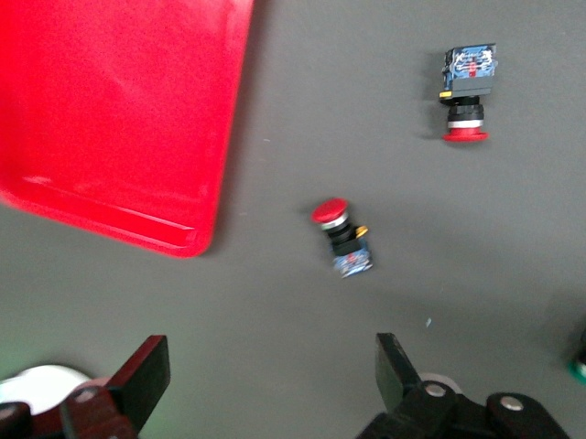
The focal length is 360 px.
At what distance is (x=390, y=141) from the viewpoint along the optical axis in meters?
0.35

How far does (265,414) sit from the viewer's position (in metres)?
0.51

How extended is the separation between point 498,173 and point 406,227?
0.10 metres

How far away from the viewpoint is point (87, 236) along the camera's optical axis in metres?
0.44

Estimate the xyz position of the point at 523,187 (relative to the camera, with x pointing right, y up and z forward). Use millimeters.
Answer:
(223, 36, 344)

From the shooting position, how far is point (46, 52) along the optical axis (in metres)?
0.36

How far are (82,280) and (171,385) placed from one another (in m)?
0.19

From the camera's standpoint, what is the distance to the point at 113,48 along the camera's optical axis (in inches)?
13.74

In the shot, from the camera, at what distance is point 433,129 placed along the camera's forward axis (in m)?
0.34

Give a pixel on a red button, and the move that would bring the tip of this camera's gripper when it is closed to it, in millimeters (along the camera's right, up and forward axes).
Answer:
(344, 237), offset (60, 48, 196)

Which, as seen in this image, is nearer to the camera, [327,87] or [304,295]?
[327,87]

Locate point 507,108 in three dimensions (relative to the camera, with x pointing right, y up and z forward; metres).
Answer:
(0.194, 0.105, 0.322)

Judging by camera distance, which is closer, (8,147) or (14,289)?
(8,147)

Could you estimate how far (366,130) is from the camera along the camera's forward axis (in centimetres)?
34.6

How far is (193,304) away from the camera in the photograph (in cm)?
45.1

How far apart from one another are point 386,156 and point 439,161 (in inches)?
1.99

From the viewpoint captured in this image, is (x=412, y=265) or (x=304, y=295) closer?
(x=412, y=265)

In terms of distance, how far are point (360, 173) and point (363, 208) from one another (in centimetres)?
3.8
